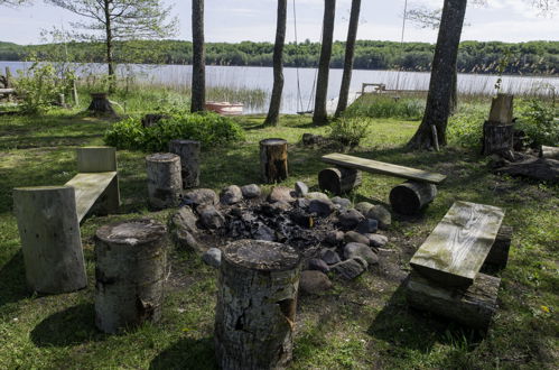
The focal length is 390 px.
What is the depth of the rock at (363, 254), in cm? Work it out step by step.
Endpoints: (343, 249), (378, 257)
Actual size ≈ 36.0 cm
Apparent size = √((378 - 343)² + (257 - 249)²) = 36 px
Depth = focal length × actual size / apparent size = 390 × 36.0 / 36 = 390.0 cm
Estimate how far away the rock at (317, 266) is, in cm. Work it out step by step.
Endpoints: (307, 262), (329, 267)
Actual size ≈ 21.1 cm
Apparent size = √((329 - 307)² + (267 - 262)²) = 23 px
Depth = focal length × actual size / apparent size = 390 × 21.1 / 23 = 357.8 cm
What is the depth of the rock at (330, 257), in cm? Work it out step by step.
Endpoints: (321, 256), (340, 256)
Actual size ≈ 18.8 cm
Apparent size = 340 - 321 = 19 px
Depth = focal length × actual size / apparent size = 390 × 18.8 / 19 = 385.9 cm
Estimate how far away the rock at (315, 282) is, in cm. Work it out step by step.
Endpoints: (299, 282), (331, 282)
Actual size ≈ 27.8 cm
Apparent size = 331 - 299 = 32 px
Depth = focal length × actual size / apparent size = 390 × 27.8 / 32 = 338.8 cm
